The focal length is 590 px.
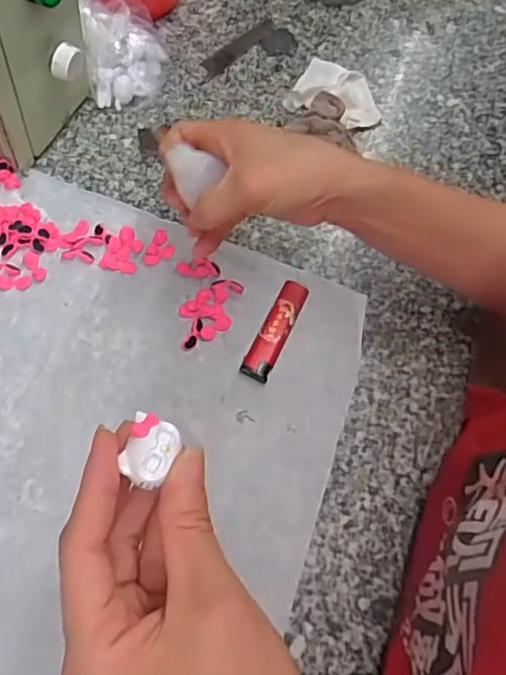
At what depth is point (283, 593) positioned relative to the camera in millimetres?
369

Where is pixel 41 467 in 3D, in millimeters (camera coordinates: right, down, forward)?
(-132, 76, 369)

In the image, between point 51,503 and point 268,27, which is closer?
point 51,503

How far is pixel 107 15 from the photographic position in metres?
0.45

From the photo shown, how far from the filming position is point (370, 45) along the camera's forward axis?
54.7 cm

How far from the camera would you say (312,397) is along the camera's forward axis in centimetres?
41.3

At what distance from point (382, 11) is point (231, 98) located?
0.20 meters

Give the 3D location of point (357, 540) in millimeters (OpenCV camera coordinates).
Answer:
(58, 115, 385)

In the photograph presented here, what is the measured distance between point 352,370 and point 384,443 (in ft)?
0.16

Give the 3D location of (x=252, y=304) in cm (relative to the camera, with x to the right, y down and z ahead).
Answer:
(-0.3, -2.7, 42.9)

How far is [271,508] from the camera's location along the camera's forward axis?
0.38 metres

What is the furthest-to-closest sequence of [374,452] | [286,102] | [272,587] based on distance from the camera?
[286,102] > [374,452] > [272,587]

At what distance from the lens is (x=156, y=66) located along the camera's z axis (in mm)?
483

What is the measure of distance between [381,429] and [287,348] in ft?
0.26

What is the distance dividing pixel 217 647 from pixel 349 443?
217 millimetres

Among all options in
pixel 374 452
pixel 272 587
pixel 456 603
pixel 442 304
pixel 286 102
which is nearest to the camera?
pixel 456 603

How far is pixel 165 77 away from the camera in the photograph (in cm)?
49.9

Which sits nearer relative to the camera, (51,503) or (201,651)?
(201,651)

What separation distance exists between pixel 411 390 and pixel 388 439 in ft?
0.13

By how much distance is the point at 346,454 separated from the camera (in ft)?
1.32

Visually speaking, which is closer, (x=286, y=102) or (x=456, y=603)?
(x=456, y=603)

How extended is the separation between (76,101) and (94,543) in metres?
0.38

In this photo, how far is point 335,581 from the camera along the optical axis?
37.6 cm
